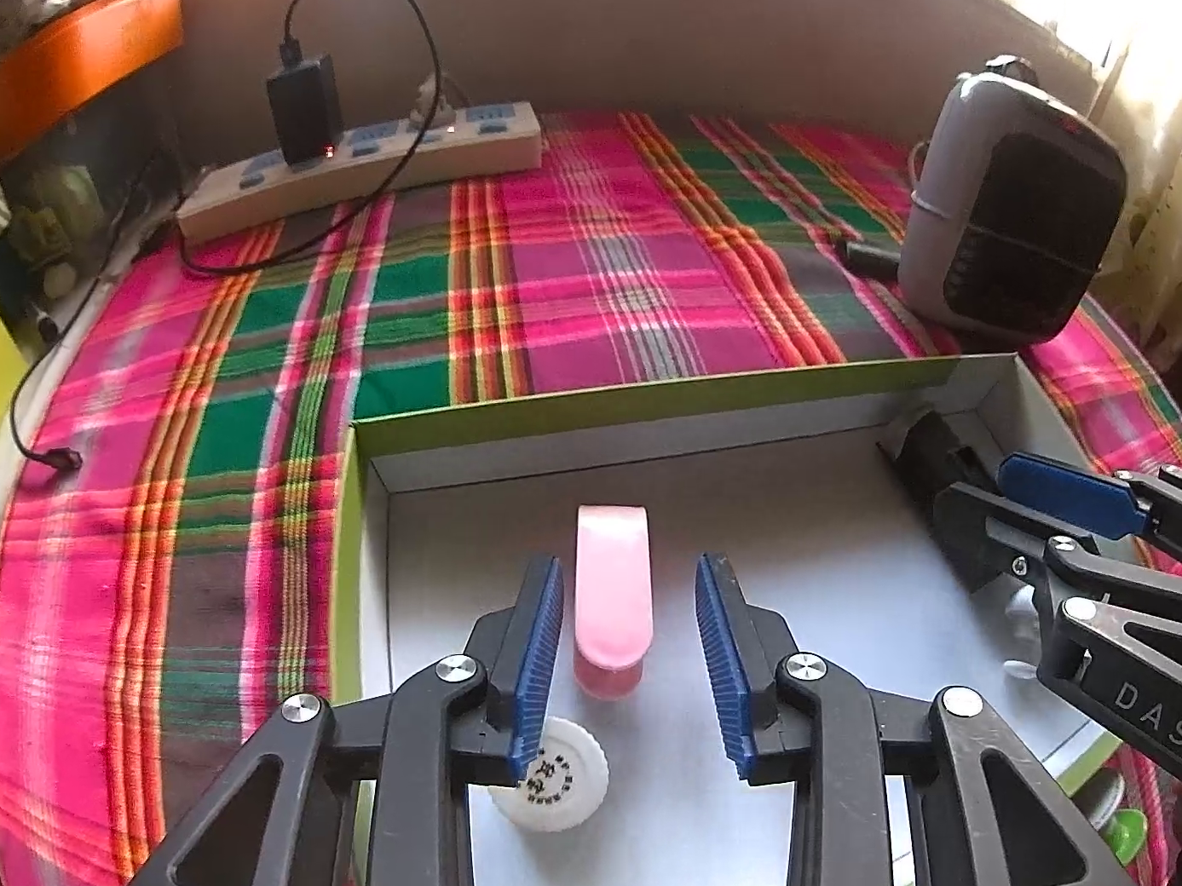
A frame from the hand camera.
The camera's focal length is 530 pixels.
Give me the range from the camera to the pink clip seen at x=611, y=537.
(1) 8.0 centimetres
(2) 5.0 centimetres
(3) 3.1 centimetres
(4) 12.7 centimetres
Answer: 4
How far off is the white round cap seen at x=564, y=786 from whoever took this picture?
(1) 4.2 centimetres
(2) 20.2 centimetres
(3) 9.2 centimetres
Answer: 3
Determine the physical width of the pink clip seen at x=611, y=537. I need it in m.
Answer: 0.017 metres
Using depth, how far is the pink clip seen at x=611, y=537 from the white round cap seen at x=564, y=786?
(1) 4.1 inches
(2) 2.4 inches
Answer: 2
